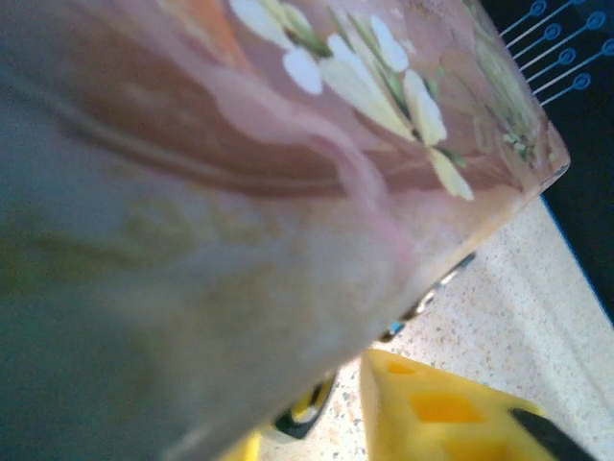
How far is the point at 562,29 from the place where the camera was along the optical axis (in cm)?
46.2

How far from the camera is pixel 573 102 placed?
0.469m

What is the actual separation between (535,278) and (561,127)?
271 millimetres

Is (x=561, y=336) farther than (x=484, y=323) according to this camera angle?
Yes

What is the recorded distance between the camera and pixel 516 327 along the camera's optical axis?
0.839ft

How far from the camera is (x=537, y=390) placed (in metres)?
0.239

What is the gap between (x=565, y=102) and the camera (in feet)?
1.556

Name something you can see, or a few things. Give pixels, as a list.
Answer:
- padlock [427, 300]

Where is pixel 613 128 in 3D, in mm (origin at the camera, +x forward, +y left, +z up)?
(451, -374, 124)

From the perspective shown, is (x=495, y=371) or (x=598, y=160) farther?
(x=598, y=160)

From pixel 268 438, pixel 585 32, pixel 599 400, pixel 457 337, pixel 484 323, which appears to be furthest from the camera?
pixel 585 32

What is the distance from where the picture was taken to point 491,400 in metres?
0.065

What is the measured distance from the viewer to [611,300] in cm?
48.4

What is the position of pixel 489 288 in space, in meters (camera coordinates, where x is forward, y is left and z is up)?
(0.252, -0.124, -0.040)

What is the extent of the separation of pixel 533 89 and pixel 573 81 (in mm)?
43

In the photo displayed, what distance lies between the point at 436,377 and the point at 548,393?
23.7 cm

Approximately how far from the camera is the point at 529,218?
0.388 metres

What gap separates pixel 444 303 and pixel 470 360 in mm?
33
